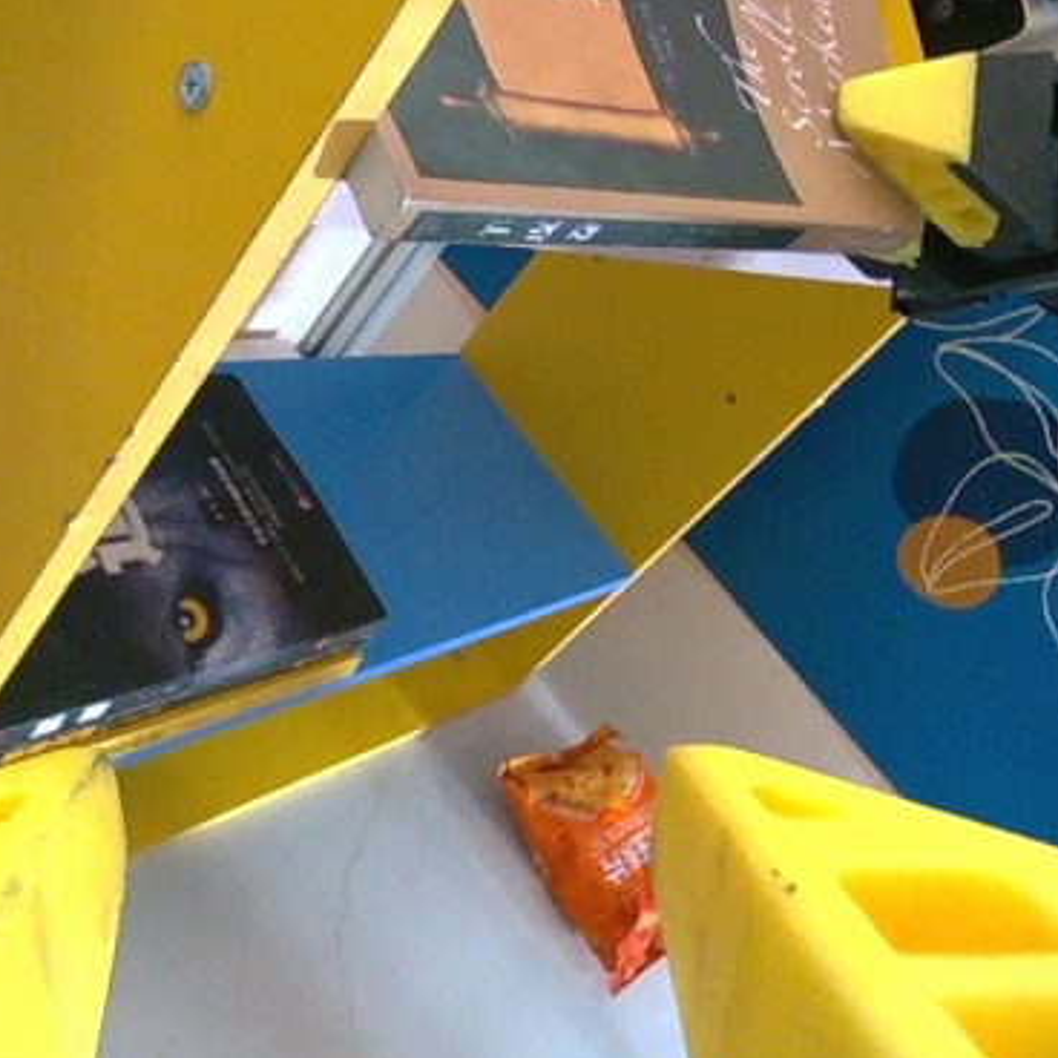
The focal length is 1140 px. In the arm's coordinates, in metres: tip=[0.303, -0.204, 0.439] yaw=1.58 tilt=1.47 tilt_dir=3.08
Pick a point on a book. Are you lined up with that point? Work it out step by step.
Book: pixel (639, 56)
Where the gripper would land, going straight down: below the image
Error right in the image ≈ 0.063 m
Error up in the image ≈ 0.235 m
Image right, in the arm's axes = (cos(yaw), sin(yaw)) = (cos(1.58), sin(1.58)) = (-0.009, 1.000)
Image up, in the arm's axes = (-sin(yaw), cos(yaw)) = (-1.000, -0.009)
Move = error right × image right + error up × image up = 0.063 × (-0.009, 1.000) + 0.235 × (-1.000, -0.009) = (-0.236, 0.061) m
Goal = tip + move = (0.303, -0.204) + (-0.236, 0.061) = (0.067, -0.143) m
Length of the move = √((-0.236)² + 0.061²) = 0.244 m
Lined up (within 0.02 m)? 0.244 ≥ 0.02, so no
